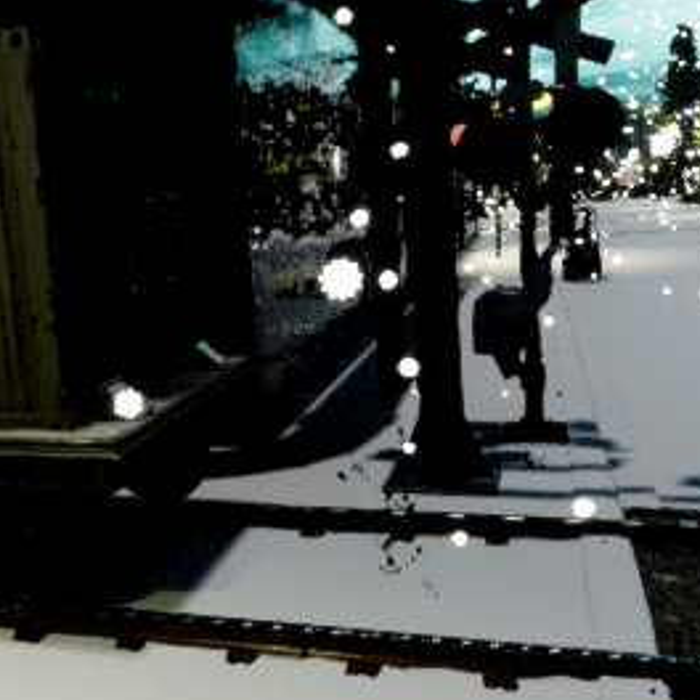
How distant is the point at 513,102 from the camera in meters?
9.48

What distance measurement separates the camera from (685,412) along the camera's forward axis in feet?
39.5

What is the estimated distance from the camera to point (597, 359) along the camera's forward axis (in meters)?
15.4

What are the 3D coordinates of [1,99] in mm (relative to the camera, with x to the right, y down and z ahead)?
(-2315, -1663, 5242)

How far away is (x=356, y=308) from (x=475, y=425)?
6.76 meters

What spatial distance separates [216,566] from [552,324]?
1229 centimetres

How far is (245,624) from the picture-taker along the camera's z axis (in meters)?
5.56

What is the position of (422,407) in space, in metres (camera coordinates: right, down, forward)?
(0.64, 0.54, 8.63)

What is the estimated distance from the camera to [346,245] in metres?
16.3

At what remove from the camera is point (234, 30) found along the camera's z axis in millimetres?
9464

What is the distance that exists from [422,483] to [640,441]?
3497 millimetres

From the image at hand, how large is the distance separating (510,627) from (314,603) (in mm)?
1340

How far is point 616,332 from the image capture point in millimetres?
18325

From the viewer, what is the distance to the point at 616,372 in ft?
48.0

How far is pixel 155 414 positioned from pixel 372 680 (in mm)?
2217

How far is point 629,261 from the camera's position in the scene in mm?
33272

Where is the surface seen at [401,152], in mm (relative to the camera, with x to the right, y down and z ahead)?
(372, -1643, 7101)
